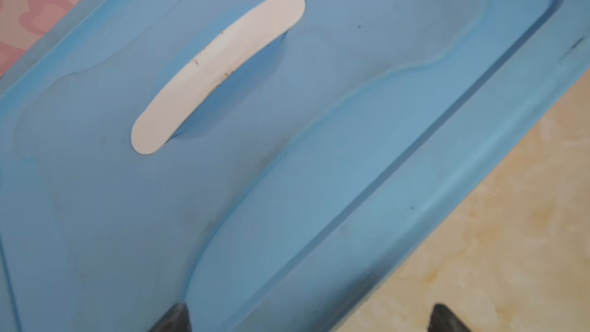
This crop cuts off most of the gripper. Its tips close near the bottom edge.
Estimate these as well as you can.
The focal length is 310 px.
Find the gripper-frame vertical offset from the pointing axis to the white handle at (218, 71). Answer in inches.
Move 1.8 inches up.
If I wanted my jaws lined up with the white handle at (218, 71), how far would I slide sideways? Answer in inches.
Probably 1.7 inches to the left.
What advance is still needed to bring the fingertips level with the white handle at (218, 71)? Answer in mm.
100 millimetres.
